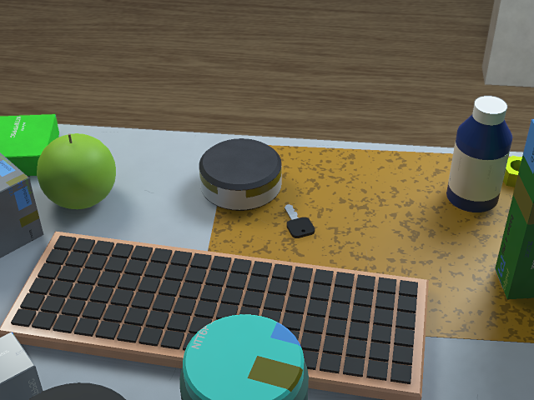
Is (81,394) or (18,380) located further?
(18,380)

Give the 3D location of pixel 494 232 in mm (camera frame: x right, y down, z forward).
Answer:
(223, 32, 802)

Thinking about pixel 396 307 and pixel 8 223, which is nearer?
pixel 396 307

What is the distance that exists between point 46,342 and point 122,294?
7.6cm

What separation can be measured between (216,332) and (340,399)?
0.164m

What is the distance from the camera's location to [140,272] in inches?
29.17

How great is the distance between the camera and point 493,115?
2.499 ft

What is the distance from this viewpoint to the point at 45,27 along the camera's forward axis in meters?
2.751

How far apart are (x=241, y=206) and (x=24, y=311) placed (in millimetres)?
235

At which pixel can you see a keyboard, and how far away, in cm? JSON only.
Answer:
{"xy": [201, 287], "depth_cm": 72.9}

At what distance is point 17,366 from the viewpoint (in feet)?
2.094

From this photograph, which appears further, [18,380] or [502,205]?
[502,205]

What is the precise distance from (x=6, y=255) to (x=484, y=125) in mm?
473

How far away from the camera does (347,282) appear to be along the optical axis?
0.728 m

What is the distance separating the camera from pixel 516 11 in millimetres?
2287

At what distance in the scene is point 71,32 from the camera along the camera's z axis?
271.9 cm

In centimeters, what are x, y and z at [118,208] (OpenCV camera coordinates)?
(-15.2, 0.9, 83.5)

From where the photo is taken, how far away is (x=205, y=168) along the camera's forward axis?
82.7cm

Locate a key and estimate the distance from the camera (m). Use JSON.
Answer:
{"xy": [298, 224], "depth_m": 0.808}
